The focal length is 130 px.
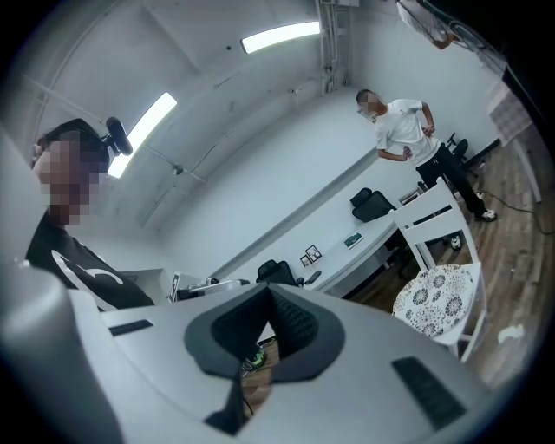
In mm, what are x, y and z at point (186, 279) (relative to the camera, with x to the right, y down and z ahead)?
(-172, 113, 209)

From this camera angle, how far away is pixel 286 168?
6.074 feet

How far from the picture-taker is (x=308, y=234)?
1.723m

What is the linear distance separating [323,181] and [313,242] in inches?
33.30

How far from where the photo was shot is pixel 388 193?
1523 mm

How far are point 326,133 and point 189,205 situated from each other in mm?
2655

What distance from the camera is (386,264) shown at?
1370 mm

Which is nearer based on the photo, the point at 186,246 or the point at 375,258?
the point at 375,258

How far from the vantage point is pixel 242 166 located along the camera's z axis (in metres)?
2.002

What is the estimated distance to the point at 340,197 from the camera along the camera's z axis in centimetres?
170.6

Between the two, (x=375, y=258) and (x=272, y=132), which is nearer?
(x=375, y=258)

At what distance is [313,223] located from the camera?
173.5 cm

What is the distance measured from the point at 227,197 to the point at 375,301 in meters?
2.355

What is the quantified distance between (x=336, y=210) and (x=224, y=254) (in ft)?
5.706

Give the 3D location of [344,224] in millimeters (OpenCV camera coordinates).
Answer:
(914, 47, 1638)

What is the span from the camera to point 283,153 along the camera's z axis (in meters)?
1.901

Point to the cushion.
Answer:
(435, 299)
